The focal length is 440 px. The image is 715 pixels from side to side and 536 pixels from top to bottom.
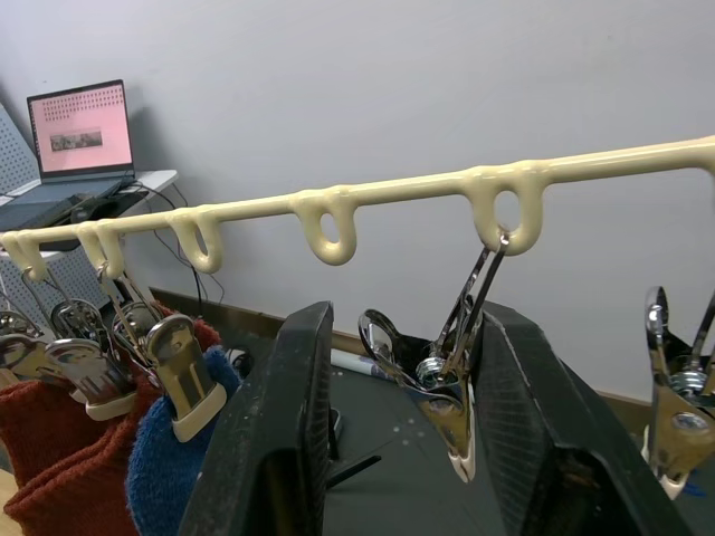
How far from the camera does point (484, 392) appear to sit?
0.273 ft

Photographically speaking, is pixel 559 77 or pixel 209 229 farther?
pixel 559 77

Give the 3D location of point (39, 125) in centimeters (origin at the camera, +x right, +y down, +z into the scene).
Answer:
(-84.5, -37.5, 114.0)

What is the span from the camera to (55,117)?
1119 millimetres

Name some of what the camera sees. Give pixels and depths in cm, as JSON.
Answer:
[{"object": "free clip", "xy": [441, 385], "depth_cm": 8.8}]

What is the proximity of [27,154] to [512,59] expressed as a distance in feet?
4.683

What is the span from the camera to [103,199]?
94.1cm

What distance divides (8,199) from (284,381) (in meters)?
1.357

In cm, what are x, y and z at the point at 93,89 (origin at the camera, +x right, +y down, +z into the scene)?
(-65.5, -43.8, 106.4)

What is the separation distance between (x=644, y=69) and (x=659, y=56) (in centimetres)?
2.3

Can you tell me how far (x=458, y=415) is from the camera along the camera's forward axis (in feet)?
0.348

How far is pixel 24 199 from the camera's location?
3.481ft

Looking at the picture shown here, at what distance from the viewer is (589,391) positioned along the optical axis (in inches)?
2.64

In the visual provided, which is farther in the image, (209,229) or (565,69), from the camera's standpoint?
(565,69)

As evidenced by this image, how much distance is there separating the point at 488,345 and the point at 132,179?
1131 mm

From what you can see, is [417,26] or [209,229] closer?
[209,229]

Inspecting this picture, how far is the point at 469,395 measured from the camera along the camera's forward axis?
97mm

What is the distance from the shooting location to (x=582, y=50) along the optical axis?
63.7 cm
